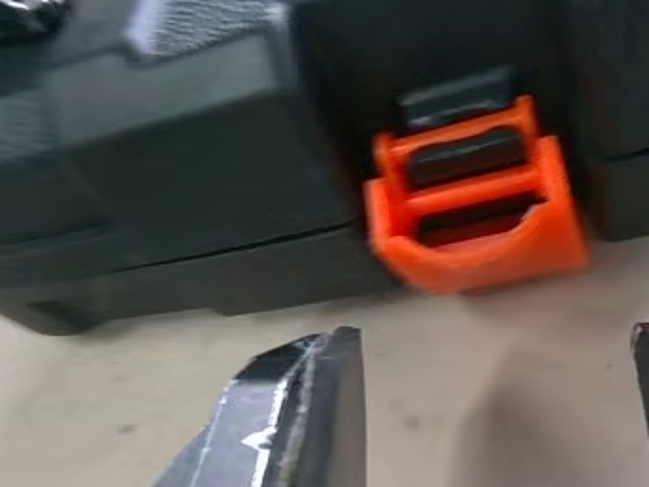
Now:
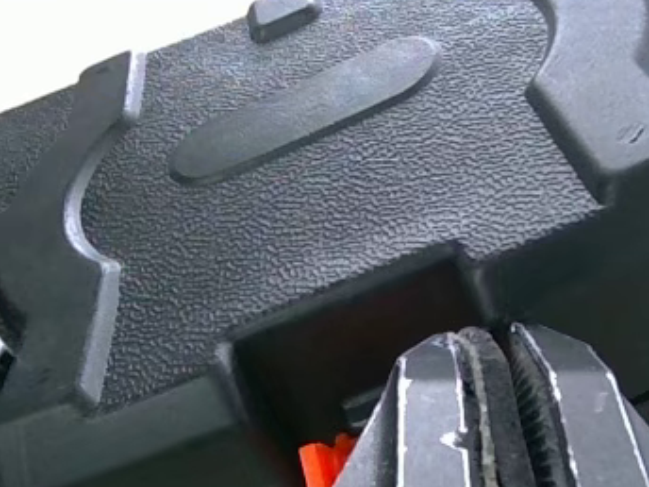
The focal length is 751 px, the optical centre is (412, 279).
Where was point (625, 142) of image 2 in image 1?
out of view
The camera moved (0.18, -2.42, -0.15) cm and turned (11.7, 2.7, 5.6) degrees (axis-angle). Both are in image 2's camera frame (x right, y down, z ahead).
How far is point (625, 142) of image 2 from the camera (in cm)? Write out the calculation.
Match in image 1: out of view, so can't triangulate
Estimated depth ≈ 10.4 cm
